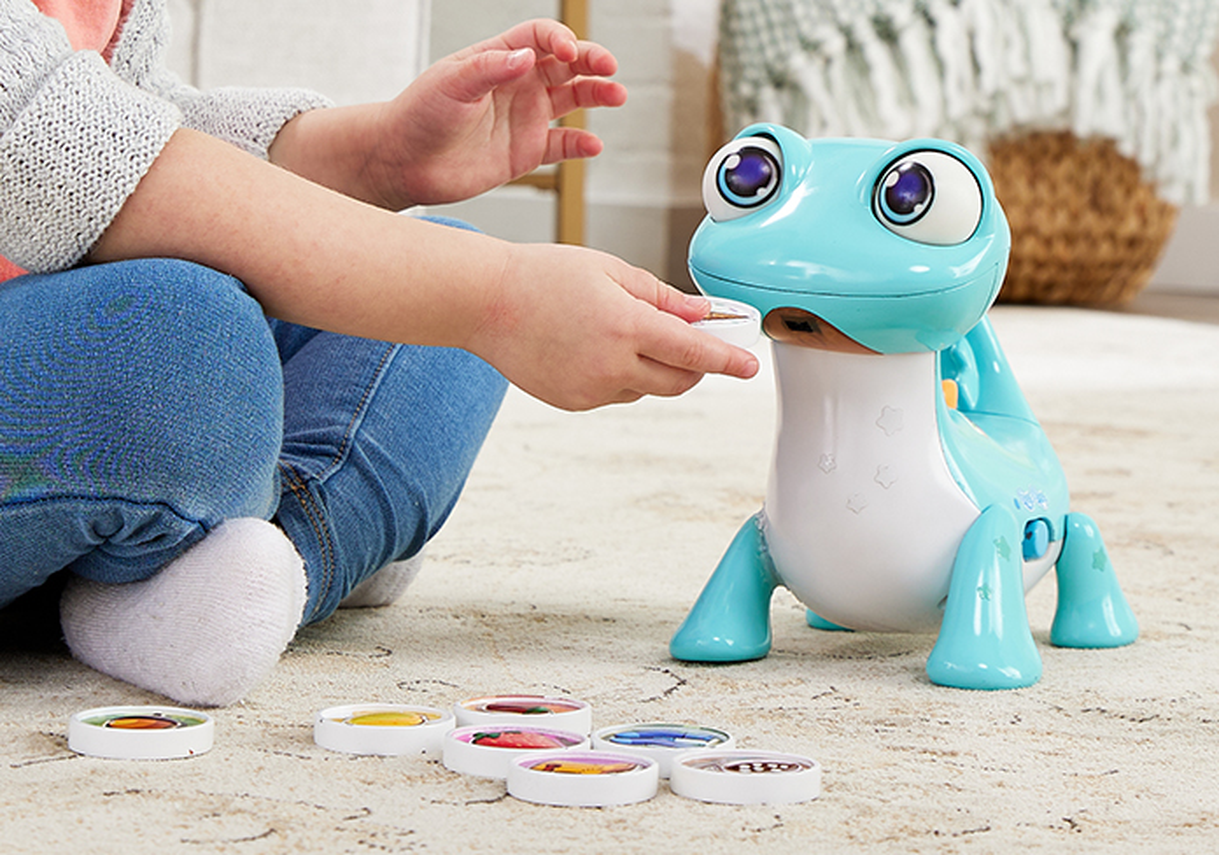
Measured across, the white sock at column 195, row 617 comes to 6.2 centimetres.
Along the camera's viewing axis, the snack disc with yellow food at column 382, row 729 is 81.7 centimetres out.
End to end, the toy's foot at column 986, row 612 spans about 7.8 centimetres.
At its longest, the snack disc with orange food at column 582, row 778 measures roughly 5.3 centimetres.
